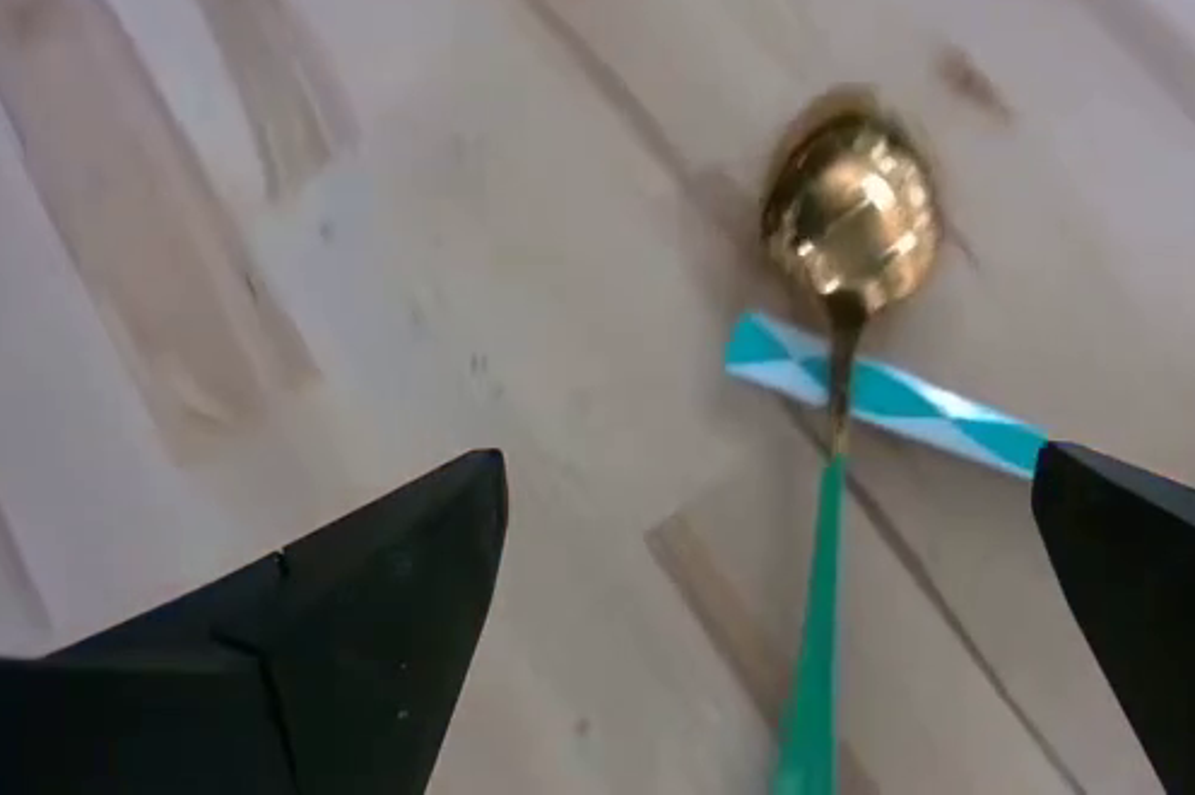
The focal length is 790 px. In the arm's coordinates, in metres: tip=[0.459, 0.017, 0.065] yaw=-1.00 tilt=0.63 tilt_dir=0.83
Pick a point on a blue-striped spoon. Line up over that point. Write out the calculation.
Blue-striped spoon: at (880, 398)
Going straight down, the gripper lands at: (819, 515)
Error right in the image ≈ 0.014 m
Error up in the image ≈ 0.024 m
Image right, in the arm's axes = (cos(yaw), sin(yaw)) = (cos(-1.00), sin(-1.00)) = (0.540, -0.841)
Image up, in the arm's axes = (-sin(yaw), cos(yaw)) = (0.841, 0.540)
Move = error right · image right + error up · image up = 0.014 · (0.540, -0.841) + 0.024 · (0.841, 0.540) = (0.028, 0.001) m
New position = tip + move = (0.459, 0.017) + (0.028, 0.001) = (0.487, 0.018) m
Distance to move = √(0.028² + 0.001²) = 0.028 m
Lined up before moving (within 0.02 m)? 0.028 ≥ 0.02, so no
